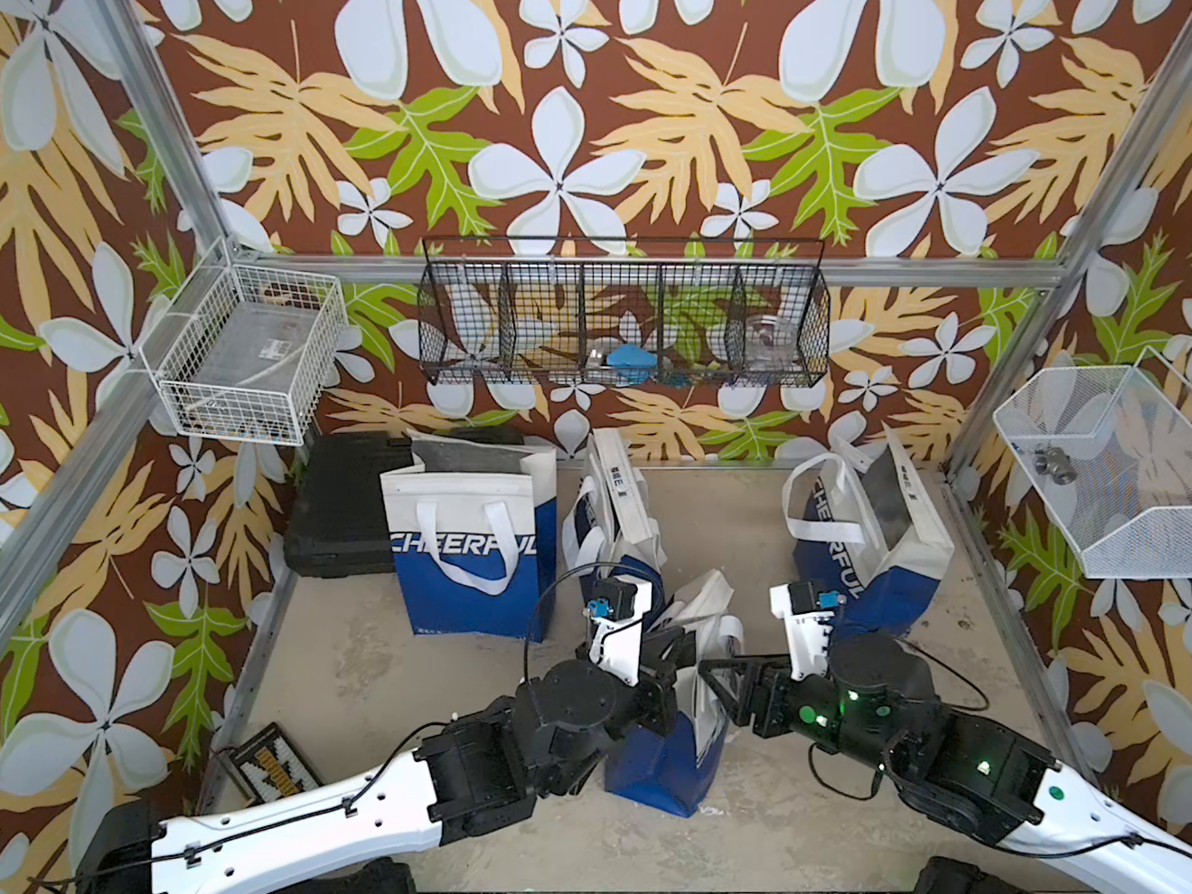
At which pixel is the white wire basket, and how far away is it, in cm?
(247, 367), 85.8 cm
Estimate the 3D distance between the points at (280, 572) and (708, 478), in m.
0.771
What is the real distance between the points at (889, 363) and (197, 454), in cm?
106.2
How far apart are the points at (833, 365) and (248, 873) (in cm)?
104.0
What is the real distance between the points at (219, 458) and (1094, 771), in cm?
131.6
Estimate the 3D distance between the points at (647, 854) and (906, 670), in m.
0.469
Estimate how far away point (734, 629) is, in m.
0.762
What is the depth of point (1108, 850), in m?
0.455
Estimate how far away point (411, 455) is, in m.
0.881
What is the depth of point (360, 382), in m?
1.125
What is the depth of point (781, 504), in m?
0.927
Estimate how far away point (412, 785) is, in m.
0.492
